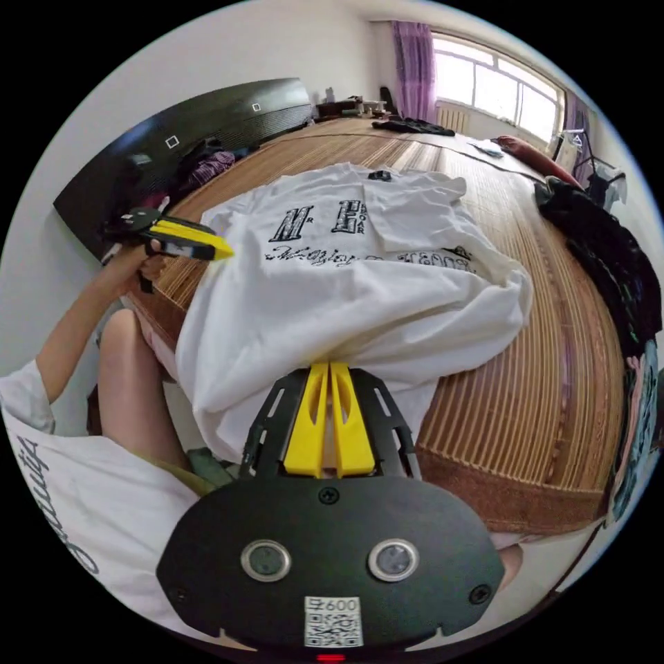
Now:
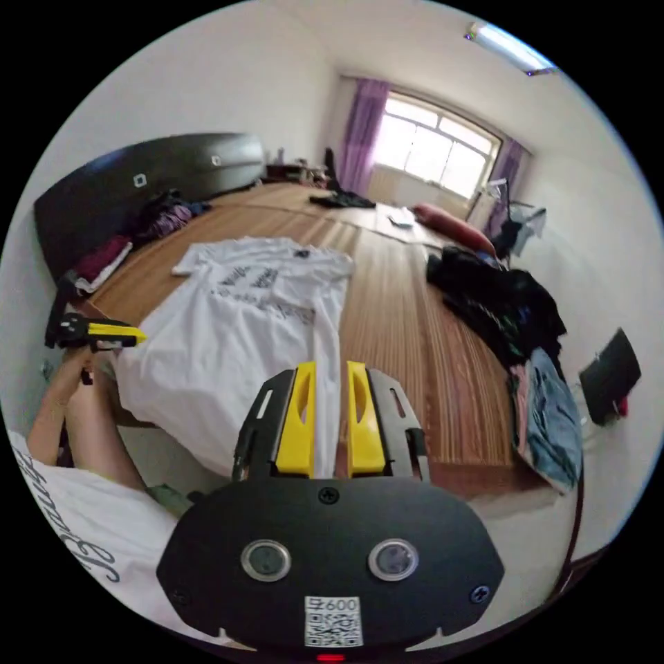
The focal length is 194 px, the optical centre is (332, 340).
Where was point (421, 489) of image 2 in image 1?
on the gripper
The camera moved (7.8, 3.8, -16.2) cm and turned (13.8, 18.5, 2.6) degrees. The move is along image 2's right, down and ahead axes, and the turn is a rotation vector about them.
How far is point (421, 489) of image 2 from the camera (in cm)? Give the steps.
In image 1: it moves with the camera, so can't triangulate
Depth ≈ 4.3 cm
